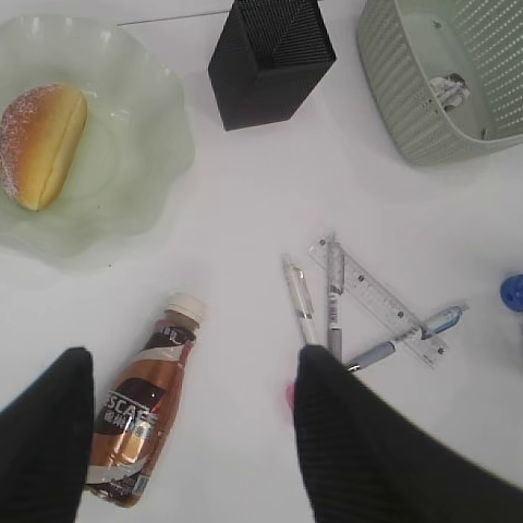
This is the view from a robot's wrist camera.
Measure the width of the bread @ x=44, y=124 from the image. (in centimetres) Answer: ~6.1 centimetres
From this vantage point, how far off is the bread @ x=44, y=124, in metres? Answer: ~0.438 metres
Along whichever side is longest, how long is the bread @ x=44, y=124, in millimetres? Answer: ~107 millimetres
